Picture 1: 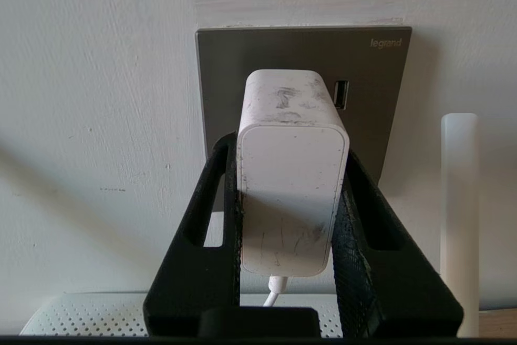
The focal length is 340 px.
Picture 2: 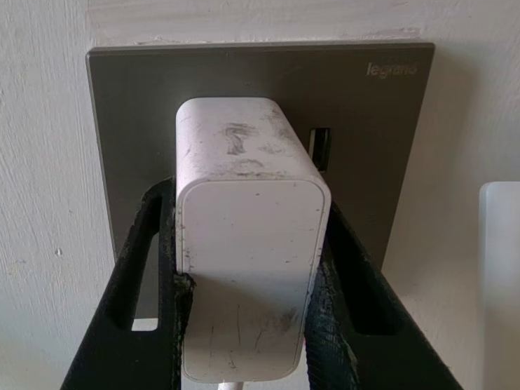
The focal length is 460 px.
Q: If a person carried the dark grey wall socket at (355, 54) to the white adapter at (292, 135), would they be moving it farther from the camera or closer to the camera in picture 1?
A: closer
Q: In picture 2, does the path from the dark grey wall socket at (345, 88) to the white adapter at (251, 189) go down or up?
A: down
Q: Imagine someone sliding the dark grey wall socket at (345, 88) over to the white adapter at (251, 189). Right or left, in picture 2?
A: left
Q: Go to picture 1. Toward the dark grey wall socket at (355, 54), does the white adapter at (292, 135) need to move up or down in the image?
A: up
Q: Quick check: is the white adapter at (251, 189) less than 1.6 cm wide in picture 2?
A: no
